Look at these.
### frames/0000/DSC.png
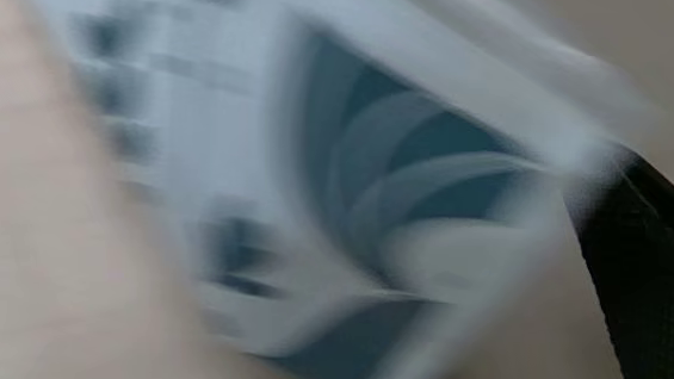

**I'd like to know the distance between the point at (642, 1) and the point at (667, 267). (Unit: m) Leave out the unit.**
0.131

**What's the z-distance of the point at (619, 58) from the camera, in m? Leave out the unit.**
0.200

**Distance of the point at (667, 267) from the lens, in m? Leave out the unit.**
0.098

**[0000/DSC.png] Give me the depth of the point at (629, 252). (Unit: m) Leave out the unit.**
0.105

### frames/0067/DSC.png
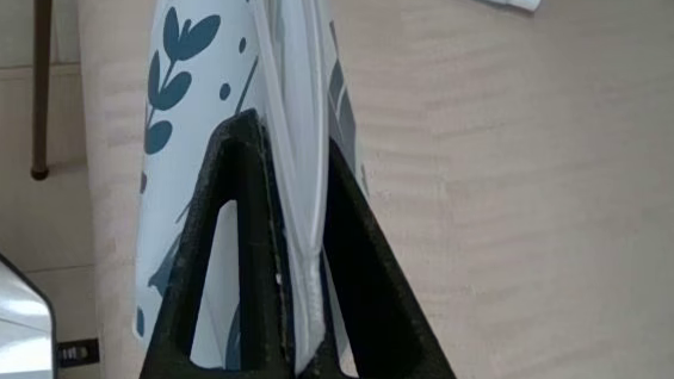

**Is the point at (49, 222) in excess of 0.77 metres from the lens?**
yes

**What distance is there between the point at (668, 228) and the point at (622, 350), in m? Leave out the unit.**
0.057

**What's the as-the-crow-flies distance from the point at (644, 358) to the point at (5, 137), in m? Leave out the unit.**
0.980

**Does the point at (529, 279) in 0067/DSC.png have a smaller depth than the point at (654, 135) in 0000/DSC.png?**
no

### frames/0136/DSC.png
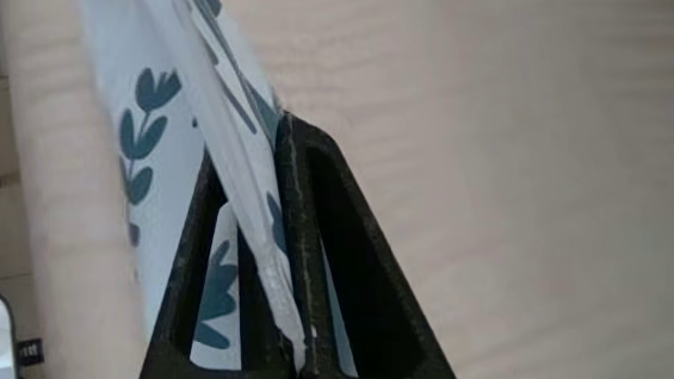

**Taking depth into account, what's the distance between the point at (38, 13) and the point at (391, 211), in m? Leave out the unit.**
0.173

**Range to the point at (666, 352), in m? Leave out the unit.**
0.330

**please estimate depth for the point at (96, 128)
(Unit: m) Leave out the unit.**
0.298

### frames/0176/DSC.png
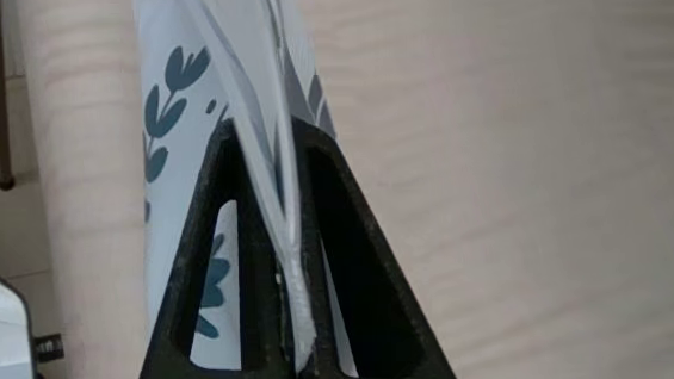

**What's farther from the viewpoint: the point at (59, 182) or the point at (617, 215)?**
point at (617, 215)

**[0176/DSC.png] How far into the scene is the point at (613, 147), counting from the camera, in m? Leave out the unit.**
0.355

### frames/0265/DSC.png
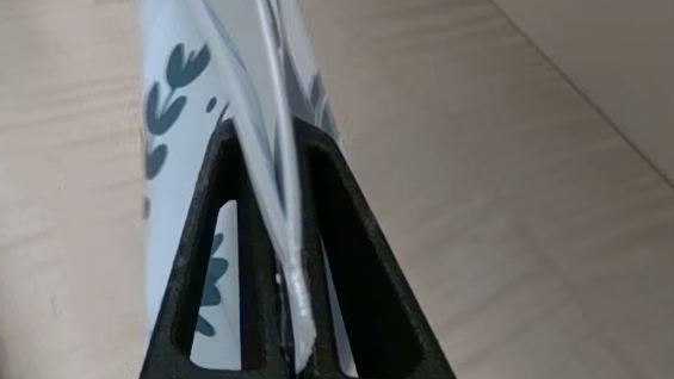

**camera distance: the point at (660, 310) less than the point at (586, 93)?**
yes

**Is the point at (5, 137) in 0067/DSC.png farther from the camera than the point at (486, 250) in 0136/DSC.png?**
yes

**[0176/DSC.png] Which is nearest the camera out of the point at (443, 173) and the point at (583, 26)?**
point at (443, 173)

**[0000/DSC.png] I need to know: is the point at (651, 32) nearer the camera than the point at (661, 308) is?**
no

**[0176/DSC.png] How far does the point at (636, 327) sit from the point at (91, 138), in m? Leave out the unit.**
0.224

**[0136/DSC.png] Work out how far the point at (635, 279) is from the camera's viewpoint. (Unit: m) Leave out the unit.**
0.340

